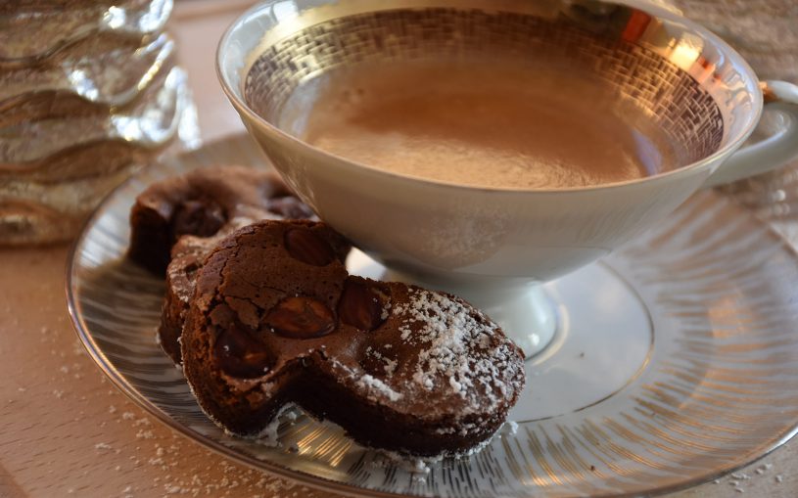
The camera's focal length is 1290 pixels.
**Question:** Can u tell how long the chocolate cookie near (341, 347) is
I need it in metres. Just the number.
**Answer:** 0.055

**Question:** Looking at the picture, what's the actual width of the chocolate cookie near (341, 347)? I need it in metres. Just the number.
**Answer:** 0.029

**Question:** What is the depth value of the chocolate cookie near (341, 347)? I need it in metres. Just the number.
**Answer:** 0.211

